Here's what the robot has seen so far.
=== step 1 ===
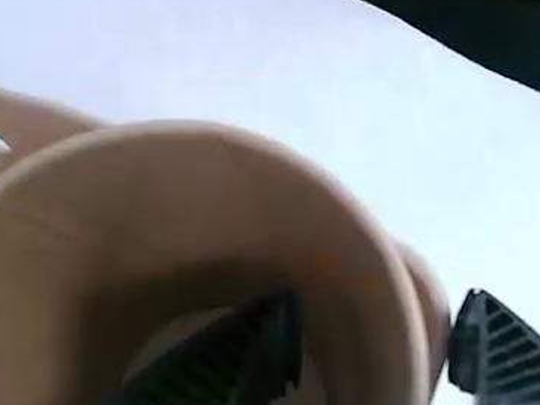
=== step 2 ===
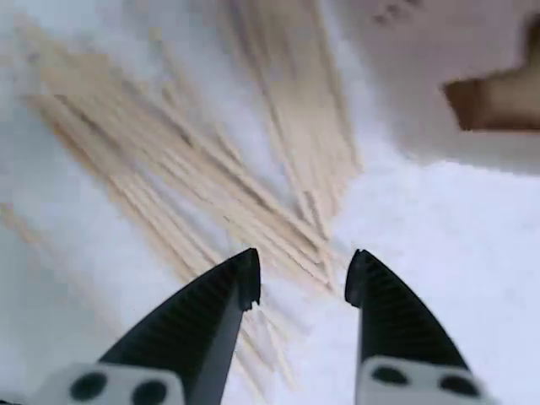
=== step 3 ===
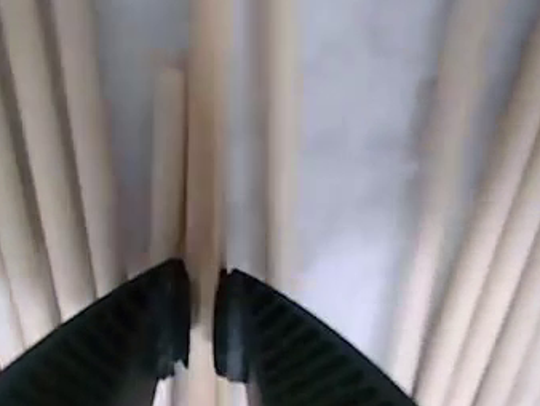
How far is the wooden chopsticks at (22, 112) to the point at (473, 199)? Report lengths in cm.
8.7 centimeters

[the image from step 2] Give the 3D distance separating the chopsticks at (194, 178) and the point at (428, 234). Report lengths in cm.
15.1 centimeters

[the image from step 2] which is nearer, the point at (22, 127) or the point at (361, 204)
the point at (22, 127)

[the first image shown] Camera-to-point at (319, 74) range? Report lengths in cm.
33.3 centimeters

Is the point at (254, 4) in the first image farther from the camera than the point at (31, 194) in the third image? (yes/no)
yes

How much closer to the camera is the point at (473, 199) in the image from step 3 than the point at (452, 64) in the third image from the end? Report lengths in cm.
19.8 centimeters

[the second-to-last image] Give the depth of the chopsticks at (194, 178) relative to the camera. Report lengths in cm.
21.2 centimeters

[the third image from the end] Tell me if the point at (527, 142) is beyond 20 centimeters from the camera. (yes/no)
yes

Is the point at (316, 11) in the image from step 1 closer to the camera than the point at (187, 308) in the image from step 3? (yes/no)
no

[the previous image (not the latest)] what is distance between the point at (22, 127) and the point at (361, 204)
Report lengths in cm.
18.8 centimeters

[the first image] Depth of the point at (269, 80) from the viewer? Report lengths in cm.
32.9 centimeters

